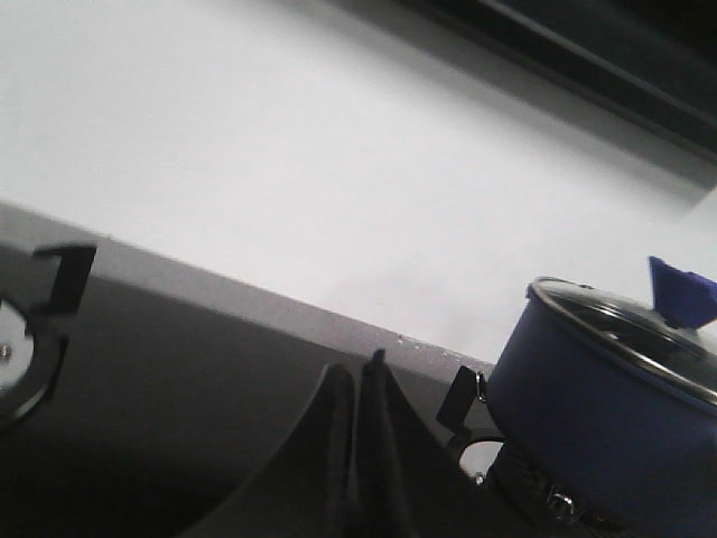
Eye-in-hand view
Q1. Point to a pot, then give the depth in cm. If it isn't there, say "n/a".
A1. (605, 416), 29.5 cm

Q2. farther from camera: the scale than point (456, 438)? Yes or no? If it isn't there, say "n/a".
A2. n/a

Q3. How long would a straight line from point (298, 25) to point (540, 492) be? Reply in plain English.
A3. Roughly 42.9 cm in a straight line.

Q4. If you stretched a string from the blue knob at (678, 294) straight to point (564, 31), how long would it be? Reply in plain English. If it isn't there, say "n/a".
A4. Somewhere around 28.0 cm.

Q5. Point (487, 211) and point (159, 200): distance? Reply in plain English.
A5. roughly 34.1 cm

